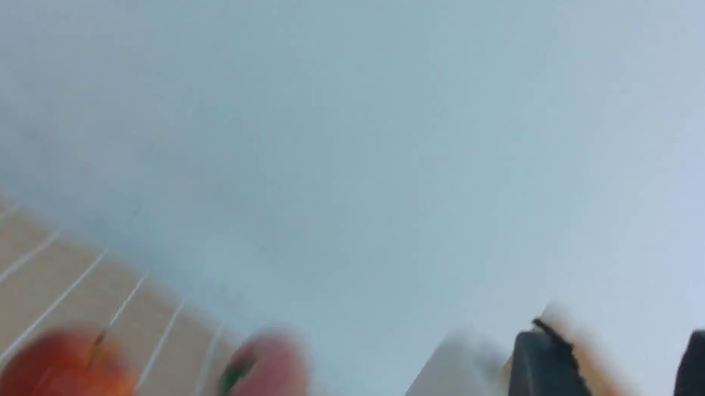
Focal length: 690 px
* **pixel (465, 75) z-depth:** 60.3 cm.
* **pixel (21, 274) ↔ pixel (113, 162) distance:** 13.1 cm.
* **viewer distance to pixel (113, 162):** 62.5 cm.
* **depth of pixel (287, 168):** 62.9 cm.
* **pixel (21, 274) vs pixel (154, 195) nearer:** Pixel (21, 274).
